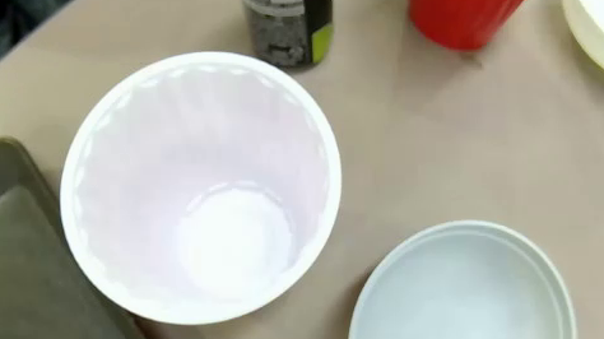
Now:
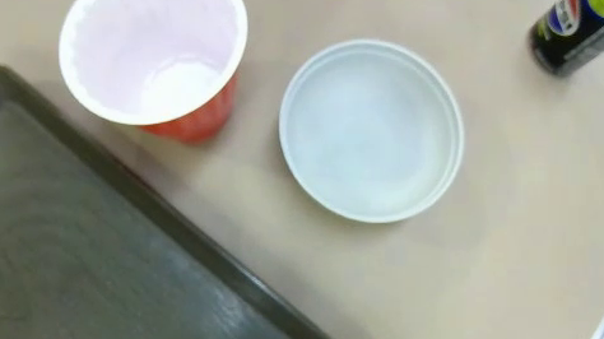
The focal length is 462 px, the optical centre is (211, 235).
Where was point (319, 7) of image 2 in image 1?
[423, 150]
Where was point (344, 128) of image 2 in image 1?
[428, 323]
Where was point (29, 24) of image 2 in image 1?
[58, 101]
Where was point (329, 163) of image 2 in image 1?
out of view
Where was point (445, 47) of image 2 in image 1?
[559, 224]
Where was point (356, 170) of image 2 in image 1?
out of view
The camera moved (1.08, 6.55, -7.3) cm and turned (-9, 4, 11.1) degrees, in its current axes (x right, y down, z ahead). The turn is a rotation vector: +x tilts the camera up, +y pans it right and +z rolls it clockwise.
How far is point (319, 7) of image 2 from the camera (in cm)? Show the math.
In image 1: (423, 150)
Lens distortion: too large to triangulate
Depth by eye ≈ 32.7 cm
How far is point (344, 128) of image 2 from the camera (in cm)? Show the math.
In image 1: (428, 323)
Lens distortion: too large to triangulate
Depth by eye ≈ 31.6 cm
